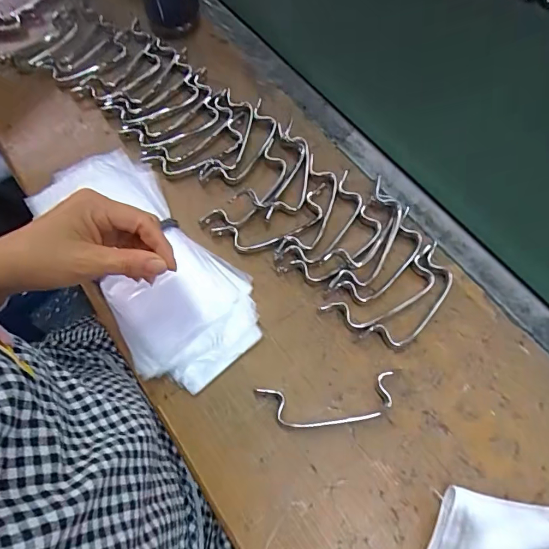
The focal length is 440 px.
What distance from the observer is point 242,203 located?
0.460m

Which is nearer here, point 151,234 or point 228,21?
point 151,234

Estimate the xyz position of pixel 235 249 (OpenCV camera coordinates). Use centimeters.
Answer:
(-4.0, -2.6, 45.1)

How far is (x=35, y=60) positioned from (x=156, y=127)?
0.206 metres

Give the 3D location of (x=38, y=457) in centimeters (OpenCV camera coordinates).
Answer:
(-11.8, 9.1, 21.7)

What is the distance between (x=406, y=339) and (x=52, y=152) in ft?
1.477

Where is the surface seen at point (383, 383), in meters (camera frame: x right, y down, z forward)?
(0.097, 0.096, 0.385)

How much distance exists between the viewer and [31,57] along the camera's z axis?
57.3 cm

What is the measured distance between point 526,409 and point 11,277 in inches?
16.87

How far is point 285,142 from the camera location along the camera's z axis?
1.632 ft

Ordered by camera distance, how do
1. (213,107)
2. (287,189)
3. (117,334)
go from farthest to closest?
(213,107), (287,189), (117,334)

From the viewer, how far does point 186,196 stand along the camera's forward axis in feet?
1.569

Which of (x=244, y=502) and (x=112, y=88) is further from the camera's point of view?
(x=112, y=88)

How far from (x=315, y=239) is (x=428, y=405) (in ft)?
0.614

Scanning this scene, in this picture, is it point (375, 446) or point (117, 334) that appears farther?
point (117, 334)

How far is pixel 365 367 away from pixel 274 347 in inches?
3.35

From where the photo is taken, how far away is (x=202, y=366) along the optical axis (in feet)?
1.278

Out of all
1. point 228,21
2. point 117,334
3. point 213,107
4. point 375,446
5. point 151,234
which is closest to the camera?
point 151,234

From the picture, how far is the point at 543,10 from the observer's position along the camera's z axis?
57.2 cm

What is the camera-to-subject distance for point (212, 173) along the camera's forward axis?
483 millimetres

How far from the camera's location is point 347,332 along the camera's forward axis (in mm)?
411

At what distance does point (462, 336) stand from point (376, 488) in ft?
0.515

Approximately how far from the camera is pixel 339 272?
42.5 cm
